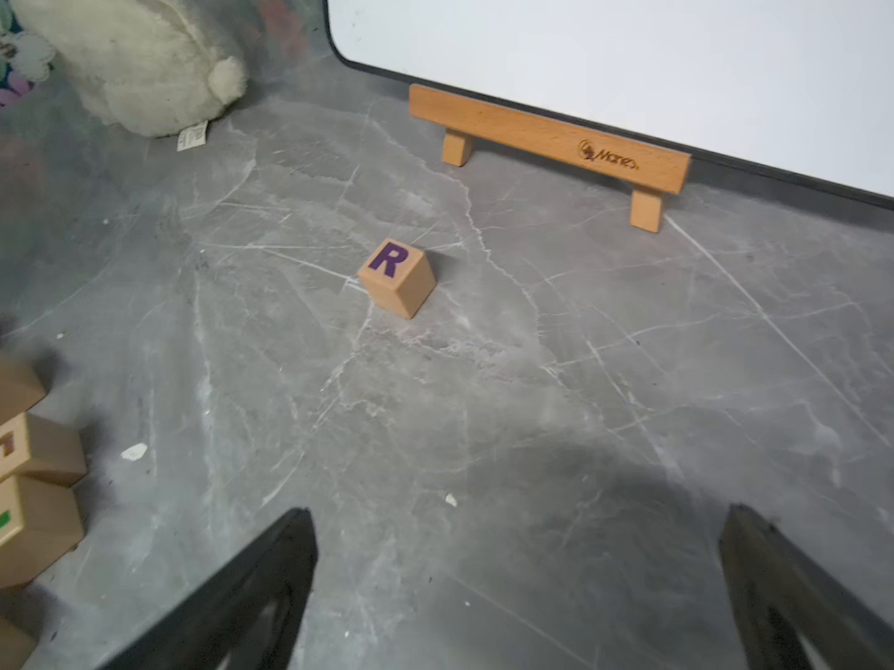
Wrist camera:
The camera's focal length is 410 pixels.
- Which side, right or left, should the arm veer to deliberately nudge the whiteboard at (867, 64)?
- right
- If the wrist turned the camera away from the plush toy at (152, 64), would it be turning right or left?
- right
